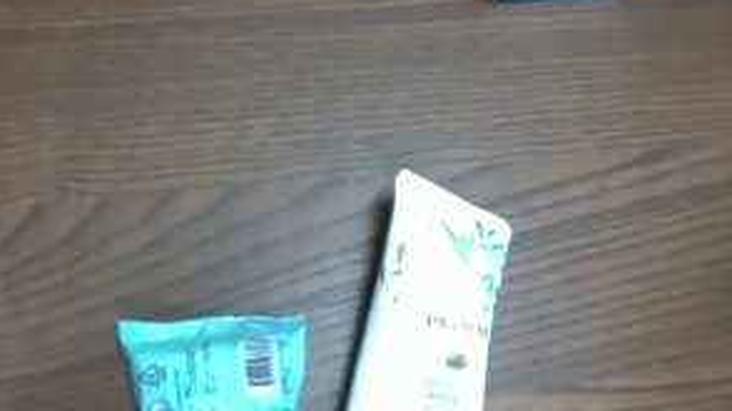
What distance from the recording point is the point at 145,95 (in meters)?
0.413

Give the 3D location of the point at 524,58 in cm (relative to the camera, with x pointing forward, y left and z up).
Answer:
(44.7, -8.7, 8.0)

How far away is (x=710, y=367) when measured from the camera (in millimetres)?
417

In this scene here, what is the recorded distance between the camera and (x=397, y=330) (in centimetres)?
36.4

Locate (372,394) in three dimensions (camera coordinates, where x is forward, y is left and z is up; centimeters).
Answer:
(35.8, -0.3, -8.5)

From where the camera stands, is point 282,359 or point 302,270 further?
point 302,270

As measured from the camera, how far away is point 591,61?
1.485ft

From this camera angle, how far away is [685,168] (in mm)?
444

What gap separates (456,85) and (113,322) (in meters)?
0.213

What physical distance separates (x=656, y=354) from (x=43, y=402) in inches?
11.95

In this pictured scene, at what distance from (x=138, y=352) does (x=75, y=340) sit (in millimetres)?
32

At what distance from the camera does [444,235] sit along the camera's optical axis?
37.8 centimetres

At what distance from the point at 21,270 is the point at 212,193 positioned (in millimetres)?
96

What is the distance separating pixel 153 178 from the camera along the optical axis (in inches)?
15.84

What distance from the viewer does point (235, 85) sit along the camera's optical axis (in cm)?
42.0

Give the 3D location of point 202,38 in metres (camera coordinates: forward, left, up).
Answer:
(0.425, 0.083, 0.085)

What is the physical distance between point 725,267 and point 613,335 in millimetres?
77

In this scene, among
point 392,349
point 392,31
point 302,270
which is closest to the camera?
point 392,349

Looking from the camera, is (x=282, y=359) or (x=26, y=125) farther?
(x=26, y=125)

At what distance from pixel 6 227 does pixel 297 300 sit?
0.141 metres

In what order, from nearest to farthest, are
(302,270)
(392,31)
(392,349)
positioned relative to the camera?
(392,349), (302,270), (392,31)

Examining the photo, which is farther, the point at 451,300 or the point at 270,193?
the point at 270,193

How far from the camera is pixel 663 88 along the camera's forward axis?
0.455 meters
